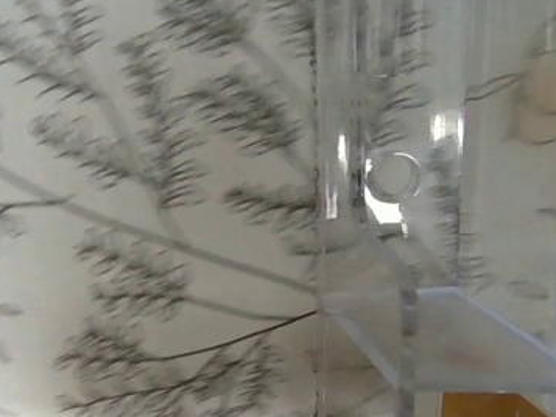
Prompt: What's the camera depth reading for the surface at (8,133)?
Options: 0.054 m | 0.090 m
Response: 0.090 m

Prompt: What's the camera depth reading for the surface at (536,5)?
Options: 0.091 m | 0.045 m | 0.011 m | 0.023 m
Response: 0.091 m

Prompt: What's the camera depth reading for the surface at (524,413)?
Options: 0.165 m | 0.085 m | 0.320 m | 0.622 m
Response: 0.085 m

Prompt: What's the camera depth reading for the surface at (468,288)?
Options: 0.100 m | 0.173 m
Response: 0.100 m

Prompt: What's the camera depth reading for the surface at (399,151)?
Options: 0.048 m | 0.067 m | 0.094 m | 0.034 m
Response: 0.094 m

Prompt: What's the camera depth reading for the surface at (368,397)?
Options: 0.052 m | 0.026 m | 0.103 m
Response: 0.103 m

